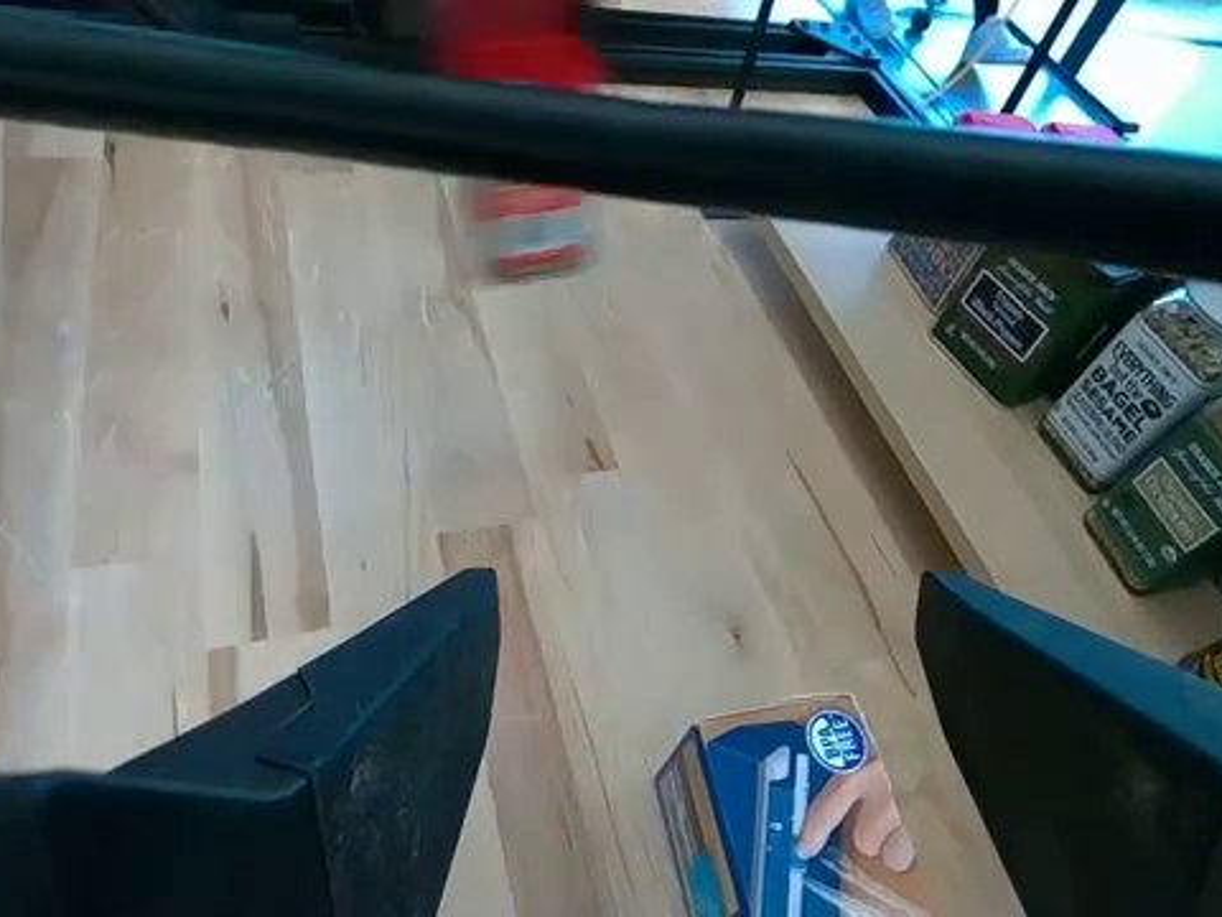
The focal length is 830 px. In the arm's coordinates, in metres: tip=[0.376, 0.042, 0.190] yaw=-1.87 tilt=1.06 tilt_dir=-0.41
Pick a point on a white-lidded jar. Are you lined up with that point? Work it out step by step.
White-lidded jar: pixel (1207, 334)
Spot straight below the gripper: (542, 915)
Offset right in the image ≈ 0.225 m
Offset up in the image ≈ 0.181 m
Image right, in the arm's axes = (cos(yaw), sin(yaw)) = (cos(-1.87), sin(-1.87)) = (-0.295, -0.956)
Image up, in the arm's axes = (-sin(yaw), cos(yaw)) = (0.956, -0.295)
Move = offset right × image right + offset up × image up = 0.225 × (-0.295, -0.956) + 0.181 × (0.956, -0.295) = (0.107, -0.268) m
Goal = tip + move = (0.376, 0.042) + (0.107, -0.268) = (0.483, -0.226) m
Length of the move = √(0.107² + (-0.268)²) = 0.289 m
Lined up (within 0.02 m)? 0.289 ≥ 0.02, so no
